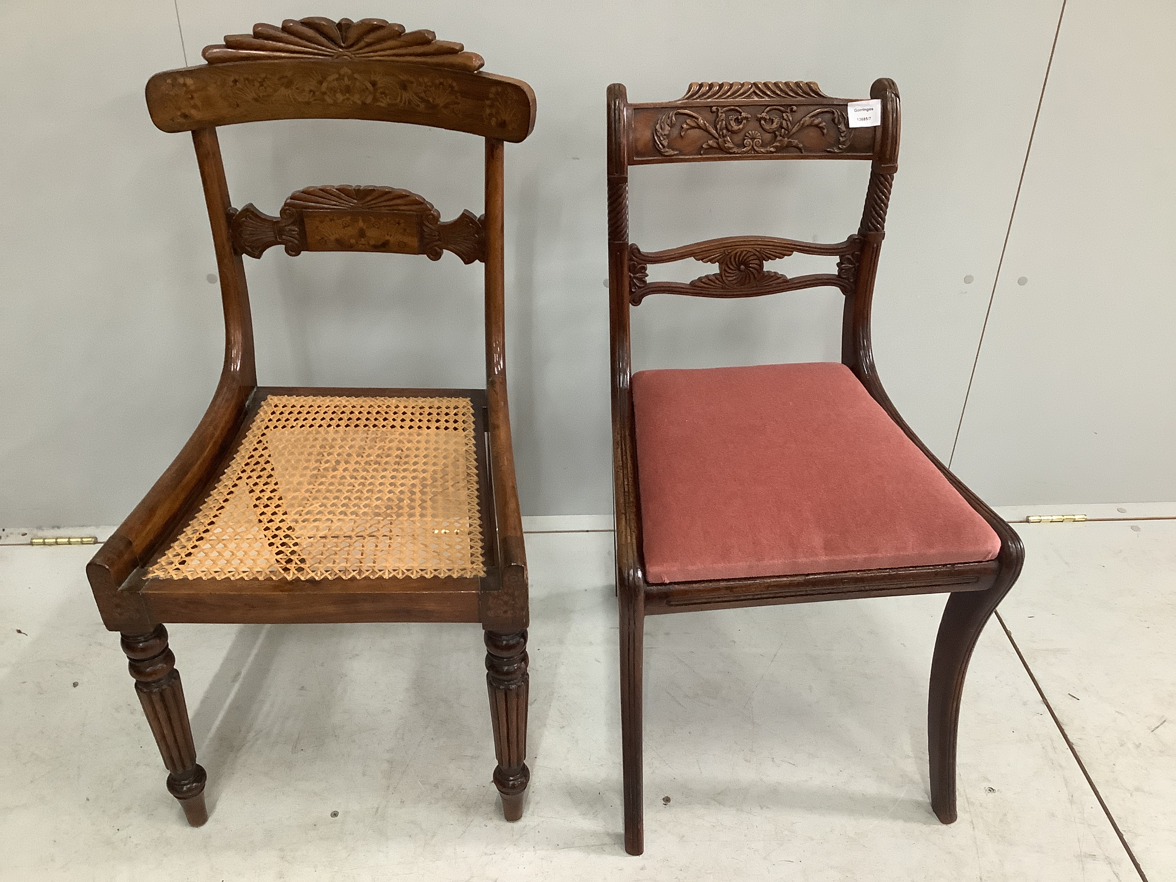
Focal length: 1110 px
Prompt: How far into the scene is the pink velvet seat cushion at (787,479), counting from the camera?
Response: 125.7 centimeters, roughly.

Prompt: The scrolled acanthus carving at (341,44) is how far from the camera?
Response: That's 131.5 centimeters.

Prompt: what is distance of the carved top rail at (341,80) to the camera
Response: About 133.6 centimeters.

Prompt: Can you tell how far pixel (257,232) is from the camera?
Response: It's about 140.5 centimeters away.

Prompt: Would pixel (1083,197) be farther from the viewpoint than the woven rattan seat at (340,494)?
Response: Yes

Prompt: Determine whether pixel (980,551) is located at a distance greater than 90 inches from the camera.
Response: No

